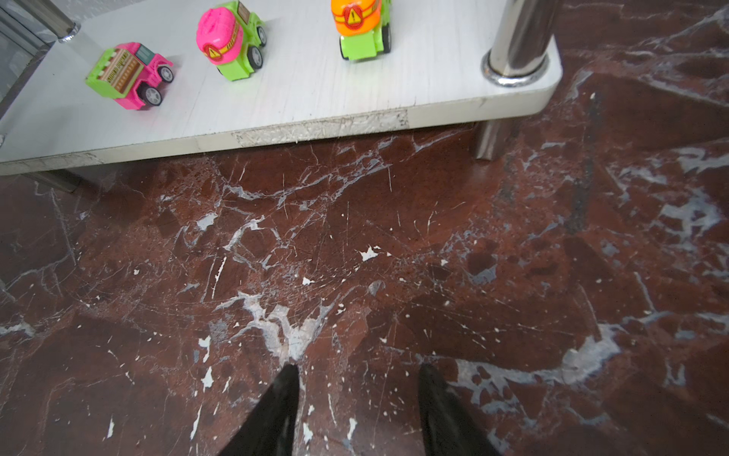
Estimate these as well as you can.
Prompt: Give the depth of point (472, 412) relative to the camera.
Response: 140 millimetres

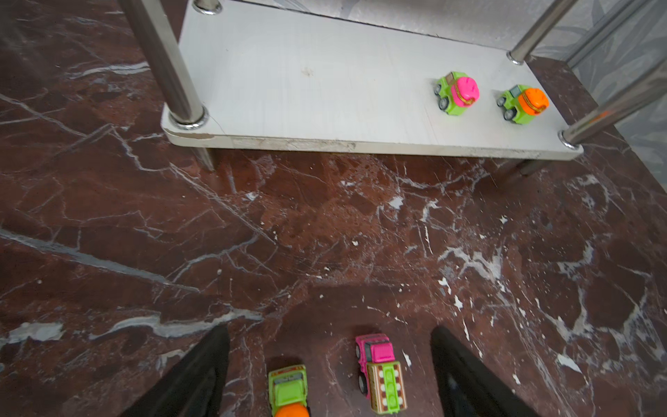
Prompt: Give the depth of point (60, 375) relative to the camera.
Response: 168 millimetres

